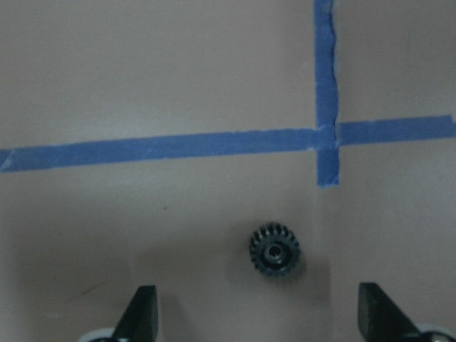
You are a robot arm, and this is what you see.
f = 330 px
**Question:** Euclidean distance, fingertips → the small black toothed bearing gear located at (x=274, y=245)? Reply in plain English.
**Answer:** The gap between the jaw tips and the small black toothed bearing gear located at (x=274, y=245) is about 3.1 centimetres.

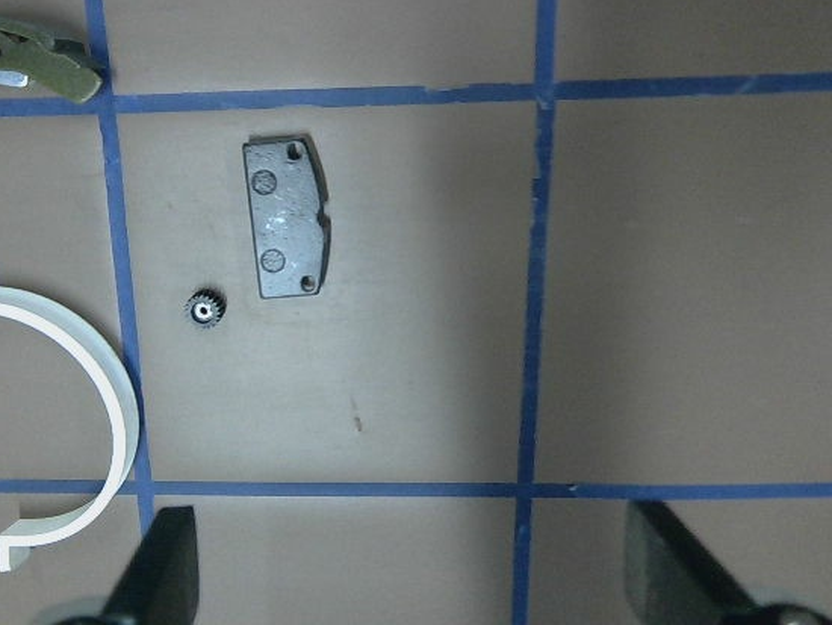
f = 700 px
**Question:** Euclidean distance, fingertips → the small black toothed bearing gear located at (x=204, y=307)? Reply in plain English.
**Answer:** The gap between the jaw tips and the small black toothed bearing gear located at (x=204, y=307) is about 27.1 centimetres.

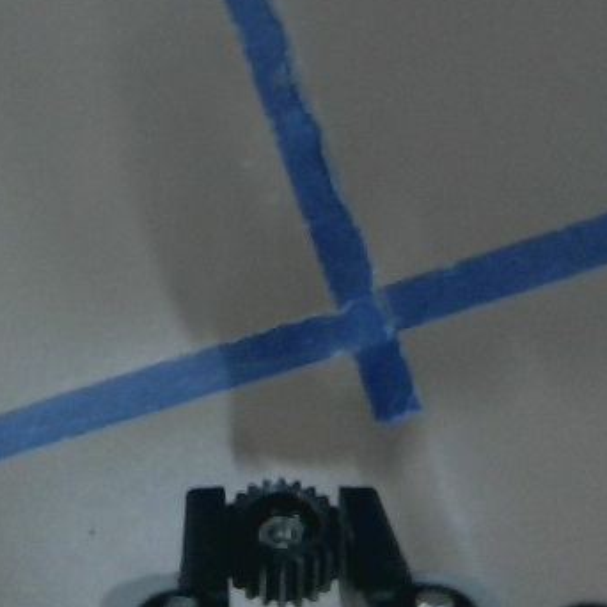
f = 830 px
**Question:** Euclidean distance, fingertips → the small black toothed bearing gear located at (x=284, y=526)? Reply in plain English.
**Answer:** The gap between the jaw tips and the small black toothed bearing gear located at (x=284, y=526) is about 0.9 centimetres.

